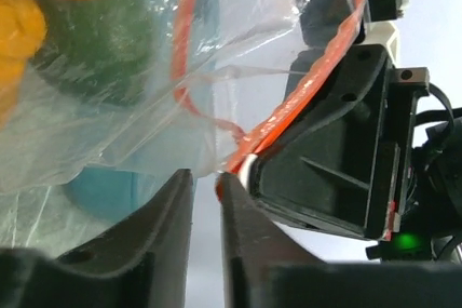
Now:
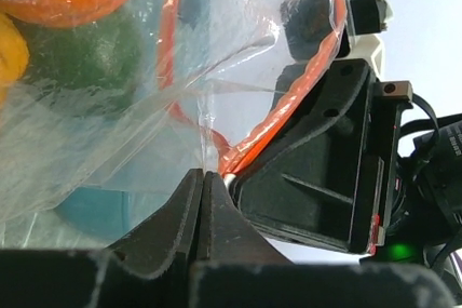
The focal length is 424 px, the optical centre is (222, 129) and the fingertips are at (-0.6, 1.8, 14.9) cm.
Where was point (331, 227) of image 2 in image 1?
[348, 212]
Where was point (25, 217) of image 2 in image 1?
[37, 196]
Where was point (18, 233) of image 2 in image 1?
[30, 213]
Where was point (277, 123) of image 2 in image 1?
[298, 104]
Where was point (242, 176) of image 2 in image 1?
[263, 157]
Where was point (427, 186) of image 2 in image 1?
[439, 176]
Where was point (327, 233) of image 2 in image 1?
[344, 218]
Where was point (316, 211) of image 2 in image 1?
[333, 195]
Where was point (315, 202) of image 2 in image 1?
[332, 187]
